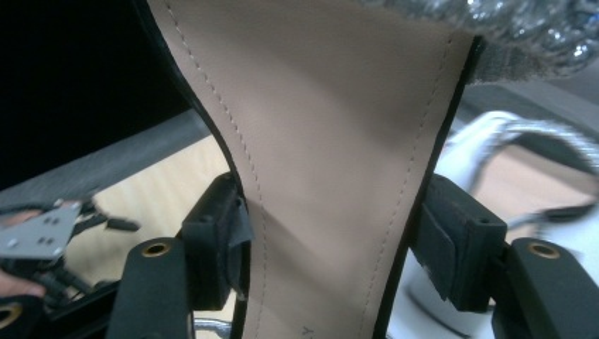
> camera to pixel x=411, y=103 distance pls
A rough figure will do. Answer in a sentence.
From the lens, pixel x=411, y=103 is about 0.08 metres away.
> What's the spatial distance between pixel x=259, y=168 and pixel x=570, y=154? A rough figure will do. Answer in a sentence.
The estimated distance from pixel x=570, y=154 to pixel x=259, y=168 is 0.30 metres.
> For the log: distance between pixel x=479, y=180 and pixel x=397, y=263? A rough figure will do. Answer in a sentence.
The Euclidean distance from pixel x=479, y=180 to pixel x=397, y=263 measures 0.20 metres.
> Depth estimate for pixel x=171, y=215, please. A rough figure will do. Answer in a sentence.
Measured from the camera, pixel x=171, y=215 is 0.47 metres away.
